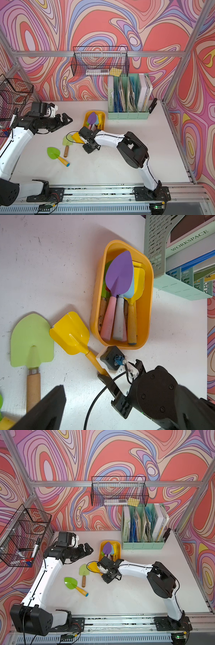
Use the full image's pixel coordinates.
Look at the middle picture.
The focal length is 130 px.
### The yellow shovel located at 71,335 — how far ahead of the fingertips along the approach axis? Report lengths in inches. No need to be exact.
Approximately 7 in.

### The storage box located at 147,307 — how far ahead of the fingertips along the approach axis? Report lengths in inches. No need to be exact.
Approximately 11 in.

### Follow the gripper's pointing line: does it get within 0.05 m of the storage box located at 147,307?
No.

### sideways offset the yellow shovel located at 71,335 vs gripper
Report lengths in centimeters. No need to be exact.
11 cm left.

